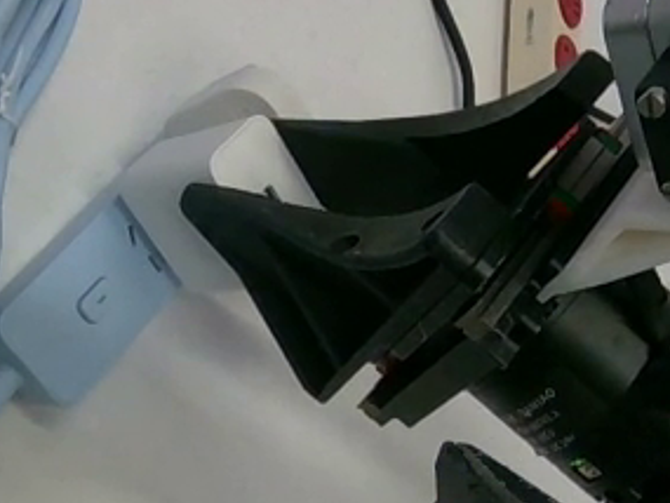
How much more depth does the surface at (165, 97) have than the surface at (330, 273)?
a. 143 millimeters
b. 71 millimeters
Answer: a
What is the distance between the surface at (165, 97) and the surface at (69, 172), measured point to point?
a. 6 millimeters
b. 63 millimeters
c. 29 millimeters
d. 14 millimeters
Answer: b
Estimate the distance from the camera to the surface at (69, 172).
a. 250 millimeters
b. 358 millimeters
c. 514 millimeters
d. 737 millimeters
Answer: b
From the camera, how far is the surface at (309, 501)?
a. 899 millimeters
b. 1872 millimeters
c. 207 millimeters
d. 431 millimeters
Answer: d
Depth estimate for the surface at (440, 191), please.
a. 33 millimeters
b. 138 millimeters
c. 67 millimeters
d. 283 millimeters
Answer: d
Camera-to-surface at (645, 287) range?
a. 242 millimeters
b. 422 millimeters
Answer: a
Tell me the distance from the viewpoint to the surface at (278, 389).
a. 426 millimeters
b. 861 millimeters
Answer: a
